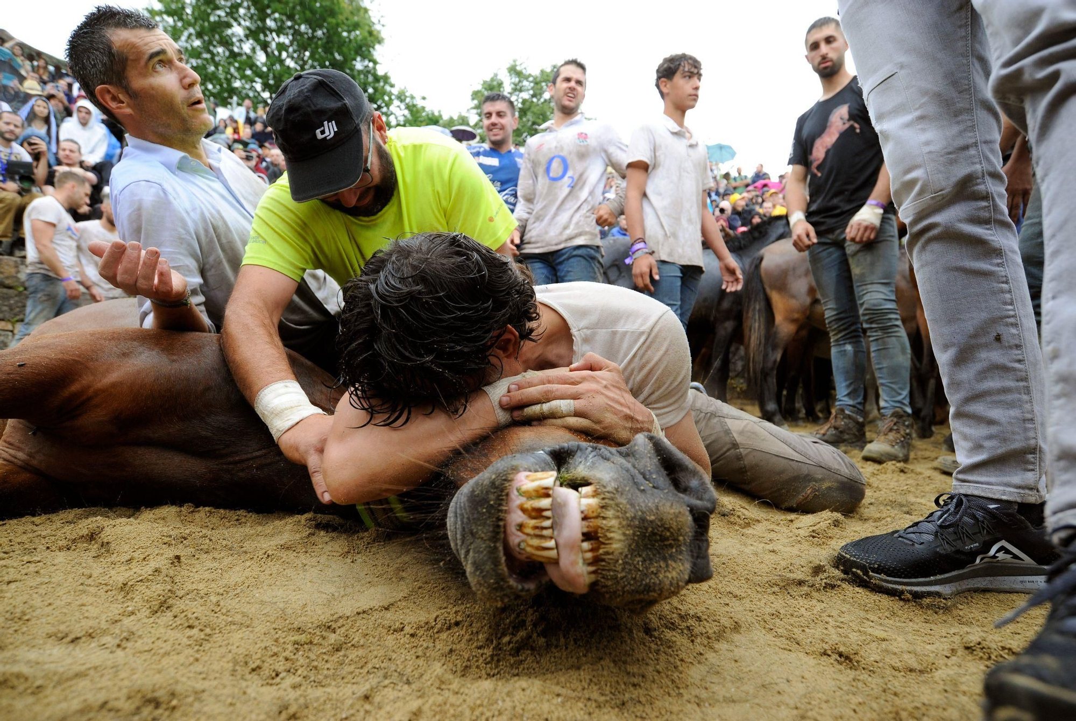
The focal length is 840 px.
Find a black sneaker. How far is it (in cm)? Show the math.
Position in the image: (956, 551)
Endpoints: (834, 564), (1047, 538)
Span in pixels = √((1047 − 834)² + (564 − 538)²) = 215 px
True span ≈ 30.5 cm
Distance from the camera = focal length × true span / span in pixels = 840 × 30.5 / 215 = 119.2 cm
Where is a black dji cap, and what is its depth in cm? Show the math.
Position in the image: (319, 131)
Endpoints: (316, 70), (321, 195)
Span in pixels = √((321 − 316)² + (195 − 70)²) = 125 px
True span ≈ 22.9 cm
Distance from the camera = focal length × true span / span in pixels = 840 × 22.9 / 125 = 153.9 cm
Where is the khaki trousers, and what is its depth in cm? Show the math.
Position in the image: (774, 460)
Endpoints: (691, 411), (858, 501)
Span in pixels = √((858 − 691)² + (501 − 411)²) = 190 px
True span ≈ 41.3 cm
Distance from the camera = focal length × true span / span in pixels = 840 × 41.3 / 190 = 182.6 cm
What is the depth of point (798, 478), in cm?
179.1
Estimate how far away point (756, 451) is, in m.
1.810
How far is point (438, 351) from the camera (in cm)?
107.4
